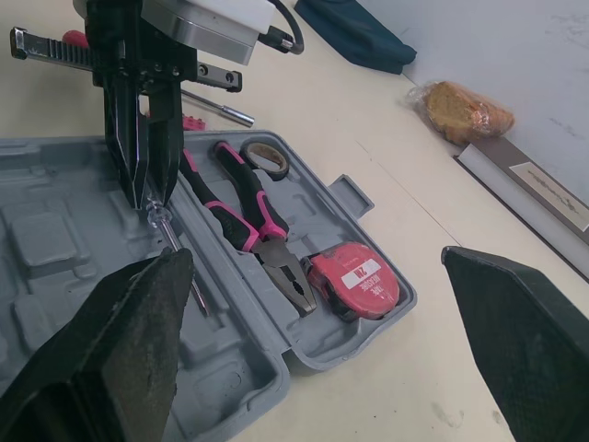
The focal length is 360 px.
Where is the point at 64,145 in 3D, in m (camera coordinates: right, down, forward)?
(-0.141, -0.045, 0.217)

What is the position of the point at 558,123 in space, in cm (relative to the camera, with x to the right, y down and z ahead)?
(45.9, -16.8, 62.2)

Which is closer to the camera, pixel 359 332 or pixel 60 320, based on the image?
pixel 60 320

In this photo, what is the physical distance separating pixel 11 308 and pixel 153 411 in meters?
0.131

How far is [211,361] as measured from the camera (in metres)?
0.176

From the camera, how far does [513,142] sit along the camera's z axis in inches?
26.36

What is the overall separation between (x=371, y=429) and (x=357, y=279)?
90 millimetres

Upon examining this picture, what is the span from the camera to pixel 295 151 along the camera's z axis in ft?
1.190

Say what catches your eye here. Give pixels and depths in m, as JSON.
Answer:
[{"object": "red tape measure", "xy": [353, 285], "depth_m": 0.240}]

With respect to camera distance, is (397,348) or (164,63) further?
(397,348)

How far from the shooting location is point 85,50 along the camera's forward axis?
18.8 centimetres

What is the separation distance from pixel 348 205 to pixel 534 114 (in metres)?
0.540

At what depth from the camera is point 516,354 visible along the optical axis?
0.068 metres

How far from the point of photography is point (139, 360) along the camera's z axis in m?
0.063

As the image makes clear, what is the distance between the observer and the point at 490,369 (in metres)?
0.077

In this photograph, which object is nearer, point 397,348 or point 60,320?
point 60,320

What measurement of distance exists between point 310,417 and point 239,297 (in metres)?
0.074

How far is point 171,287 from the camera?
3.28 inches
